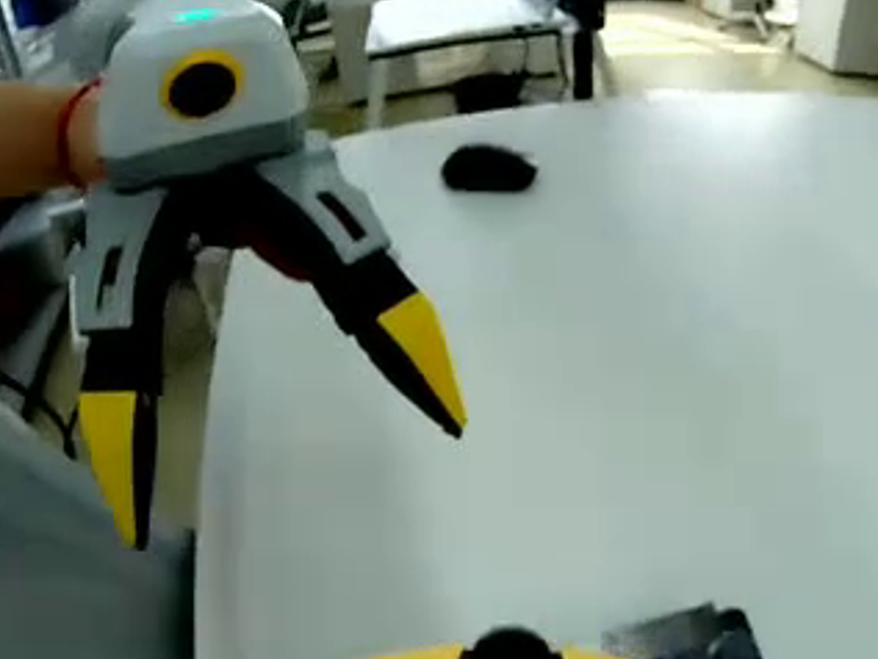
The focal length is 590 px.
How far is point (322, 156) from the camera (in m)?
0.21
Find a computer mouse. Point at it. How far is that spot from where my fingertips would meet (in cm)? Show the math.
Where the fingertips would meet: pixel (513, 644), depth ~ 12.5 cm
Computer mouse: pixel (477, 164), depth ~ 56.6 cm
Forward = object depth - fingertip depth = 56.6 - 12.5 = 44.1 cm
Right of the fingertips ~ -2.3 cm
Down from the fingertips ~ -27.4 cm
Distance = sqrt(forward**2 + right**2 + down**2) = sqrt(44.1**2 + (-2.3)**2 + (-27.4)**2) = 52.0 cm
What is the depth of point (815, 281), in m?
0.46
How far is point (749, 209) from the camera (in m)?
0.54
